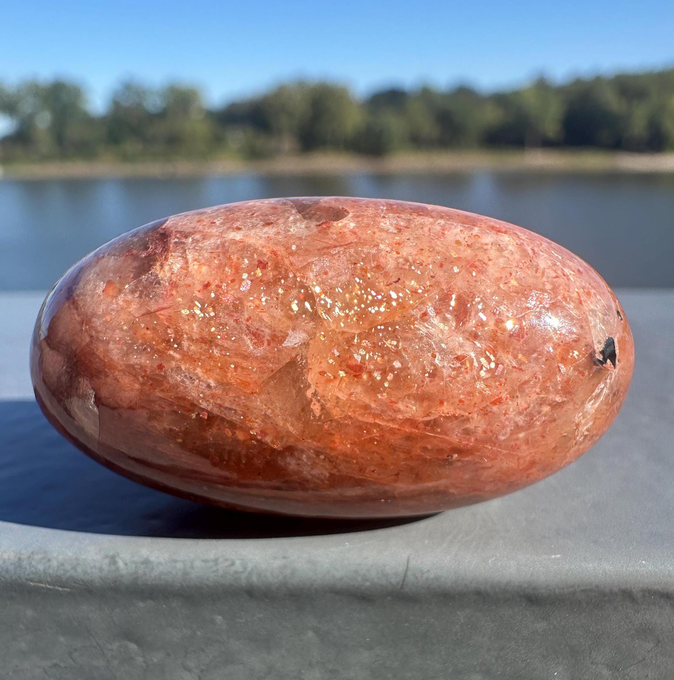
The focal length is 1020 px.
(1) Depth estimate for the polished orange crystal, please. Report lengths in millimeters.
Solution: 105mm, roughly.
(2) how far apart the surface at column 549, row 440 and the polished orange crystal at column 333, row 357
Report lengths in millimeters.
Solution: Just about 25mm.
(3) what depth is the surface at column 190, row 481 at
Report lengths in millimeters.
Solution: Close to 110mm.
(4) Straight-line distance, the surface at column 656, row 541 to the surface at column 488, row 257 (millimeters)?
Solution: Approximately 36mm.
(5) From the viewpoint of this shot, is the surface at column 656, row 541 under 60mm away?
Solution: No.
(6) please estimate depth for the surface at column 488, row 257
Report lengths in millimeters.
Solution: 111mm.
